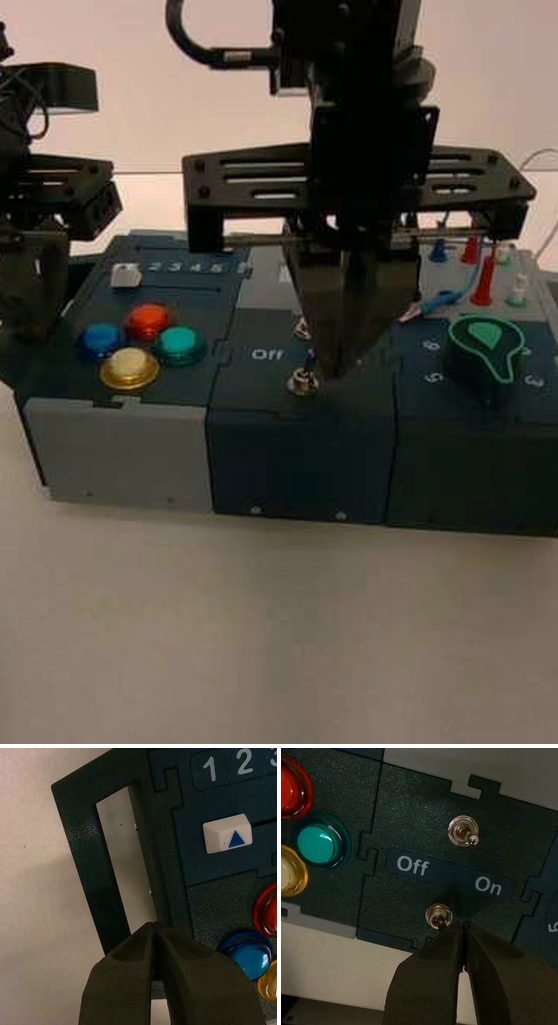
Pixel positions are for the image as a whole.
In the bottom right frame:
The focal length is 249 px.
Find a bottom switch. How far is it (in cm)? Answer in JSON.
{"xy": [439, 917], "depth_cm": 15.3}
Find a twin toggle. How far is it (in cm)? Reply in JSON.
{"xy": [463, 832], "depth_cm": 13.6}
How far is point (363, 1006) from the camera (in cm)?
29.6
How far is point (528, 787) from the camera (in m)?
0.128
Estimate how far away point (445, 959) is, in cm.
8.9
